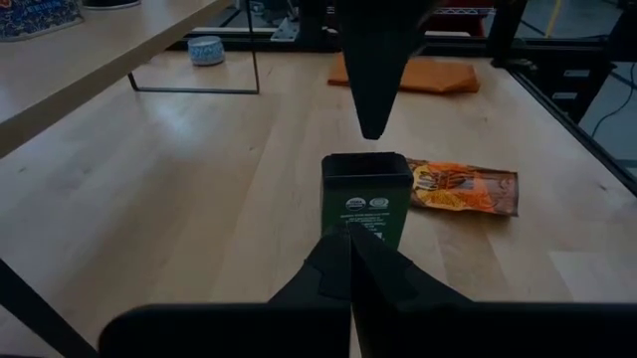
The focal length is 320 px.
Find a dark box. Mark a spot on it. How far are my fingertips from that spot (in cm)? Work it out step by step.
Where the fingertips would meet: at (350, 238), depth ≈ 11.0 cm
Dark box: at (365, 194), depth ≈ 20.4 cm
Forward = object depth − fingertip depth = 20.4 − 11.0 = 9.4 cm
Right of the fingertips ≈ 1.8 cm
Down from the fingertips ≈ -1.1 cm
Straight-line distance = √(forward² + right² + down²) = √(9.4² + 1.8² + (-1.1)²) = 9.6 cm
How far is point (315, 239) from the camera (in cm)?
26.6
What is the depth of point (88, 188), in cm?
31.8
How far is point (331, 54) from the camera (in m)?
0.625
